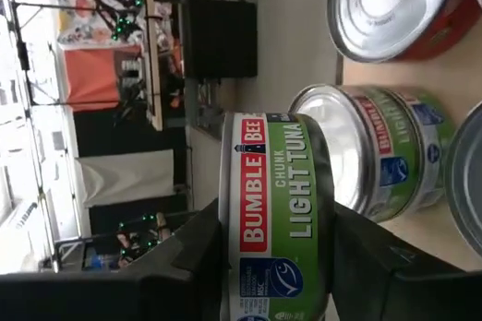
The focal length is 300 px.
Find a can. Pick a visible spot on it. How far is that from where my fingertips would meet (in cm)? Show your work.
Where the fingertips would meet: pixel (274, 210), depth: about 11.0 cm
Can: pixel (390, 24), depth: about 15.8 cm
Forward = object depth - fingertip depth = 15.8 - 11.0 = 4.8 cm
Right of the fingertips: about 6.6 cm
Down from the fingertips: about -9.0 cm
Straight-line distance = sqrt(forward^2 + right^2 + down^2) = sqrt(4.8^2 + 6.6^2 + (-9.0)^2) = 12.1 cm
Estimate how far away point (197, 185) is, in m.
4.845
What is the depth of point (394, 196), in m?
0.147
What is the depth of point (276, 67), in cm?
222.1
